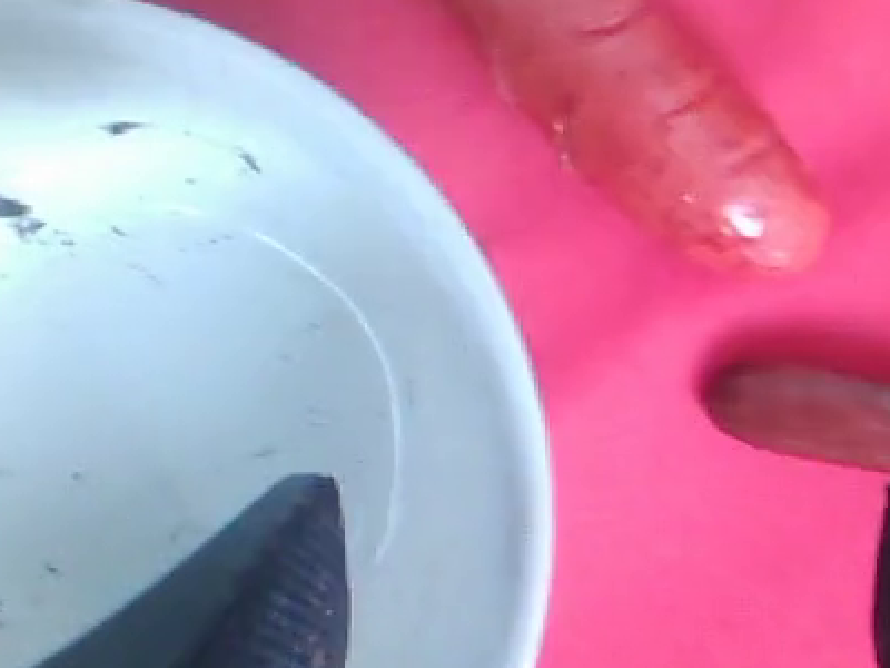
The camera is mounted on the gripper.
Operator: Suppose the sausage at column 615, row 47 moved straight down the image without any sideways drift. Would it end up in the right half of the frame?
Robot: yes
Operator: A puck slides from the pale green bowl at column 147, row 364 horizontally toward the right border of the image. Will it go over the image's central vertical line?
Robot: yes
